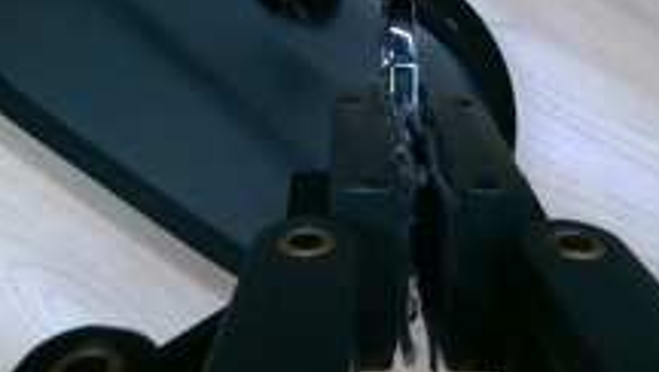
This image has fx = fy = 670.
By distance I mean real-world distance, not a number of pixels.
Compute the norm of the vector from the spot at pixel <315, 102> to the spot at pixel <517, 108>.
9.4 cm.
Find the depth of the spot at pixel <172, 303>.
29.9 cm.
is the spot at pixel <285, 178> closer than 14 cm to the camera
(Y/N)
N.
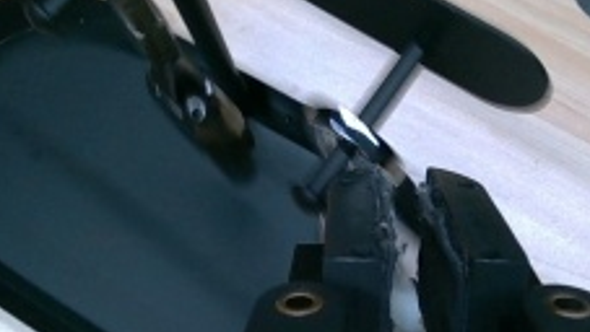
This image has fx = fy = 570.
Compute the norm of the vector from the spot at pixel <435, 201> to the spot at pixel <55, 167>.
26.6 cm.
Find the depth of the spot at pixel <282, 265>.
28.8 cm.
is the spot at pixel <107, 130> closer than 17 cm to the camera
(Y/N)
N.
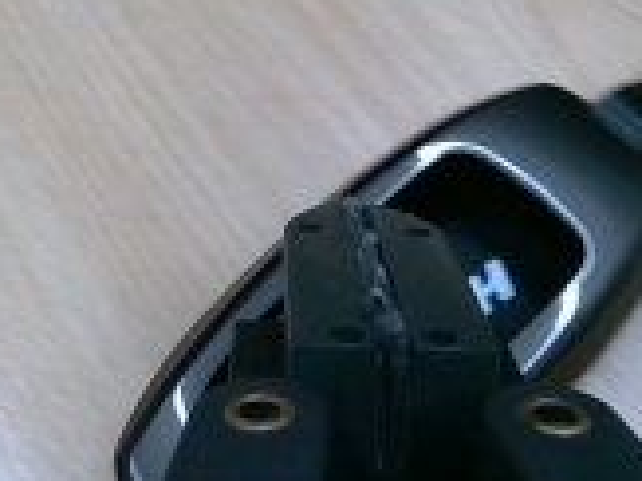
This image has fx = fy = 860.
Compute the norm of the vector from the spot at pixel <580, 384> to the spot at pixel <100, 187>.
8.1 cm.
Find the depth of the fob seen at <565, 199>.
12.2 cm.
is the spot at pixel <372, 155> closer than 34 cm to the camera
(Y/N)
Y.
